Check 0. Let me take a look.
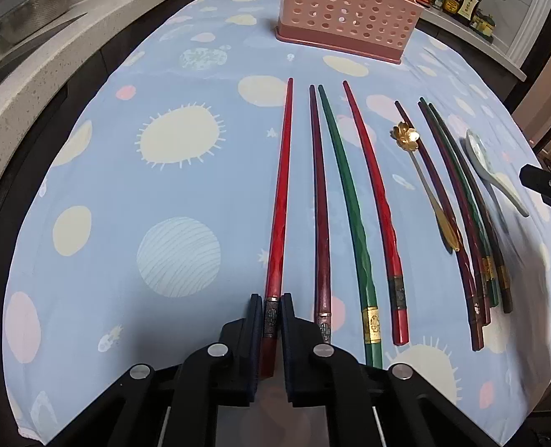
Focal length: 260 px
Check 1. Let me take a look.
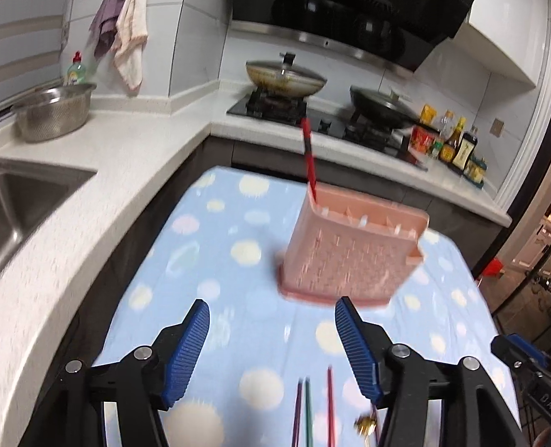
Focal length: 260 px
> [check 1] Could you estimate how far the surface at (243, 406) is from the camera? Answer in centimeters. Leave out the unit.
21.1
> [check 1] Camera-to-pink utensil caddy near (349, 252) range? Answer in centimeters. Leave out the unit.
28.5
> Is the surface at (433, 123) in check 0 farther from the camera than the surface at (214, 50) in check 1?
No
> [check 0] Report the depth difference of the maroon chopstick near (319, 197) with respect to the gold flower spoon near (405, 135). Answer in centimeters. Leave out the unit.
-3.8
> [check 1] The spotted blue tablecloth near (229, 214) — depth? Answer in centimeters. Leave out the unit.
45.2
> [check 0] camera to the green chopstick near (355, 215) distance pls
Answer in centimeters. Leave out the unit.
15.2
